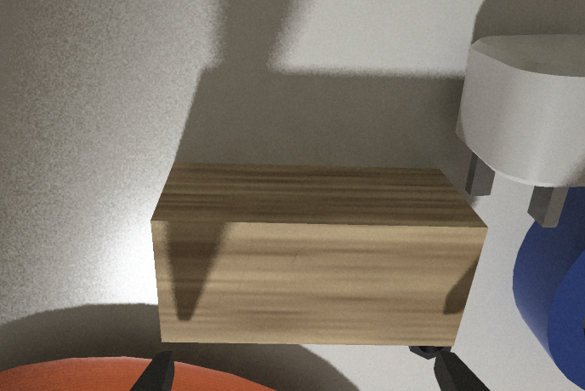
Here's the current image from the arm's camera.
* **gripper aim correction toward the block:** Right: 2 millimeters and up: 28 millimeters
* **Euclidean distance to the plug from fingertips:** 86 millimeters
* **pixel (x=238, y=14) from gripper fingertips:** 100 millimeters
* **planar gripper move to pixel (x=570, y=38):** Right: 74 millimeters and up: 81 millimeters
* **three-part gripper move to pixel (x=209, y=111):** Left: 29 millimeters, up: 58 millimeters and forward: 46 millimeters
